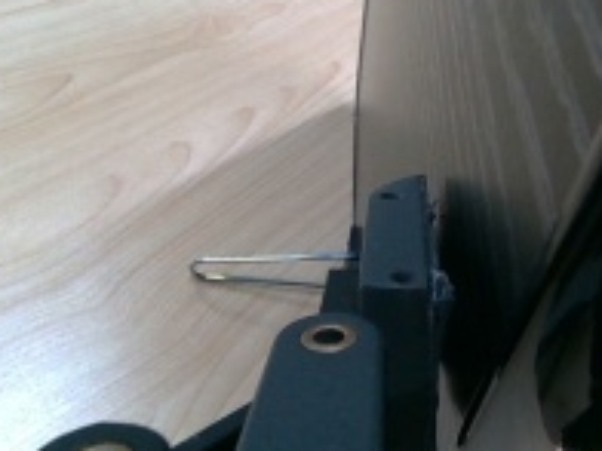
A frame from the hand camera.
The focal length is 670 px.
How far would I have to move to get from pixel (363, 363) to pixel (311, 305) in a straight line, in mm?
242mm.
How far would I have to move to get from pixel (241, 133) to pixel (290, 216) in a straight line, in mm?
57mm.
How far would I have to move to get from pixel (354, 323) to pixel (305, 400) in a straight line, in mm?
15mm.
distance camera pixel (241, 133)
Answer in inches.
14.4in.
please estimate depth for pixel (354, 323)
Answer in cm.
8.0cm.
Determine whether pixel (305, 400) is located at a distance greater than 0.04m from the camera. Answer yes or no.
Yes.
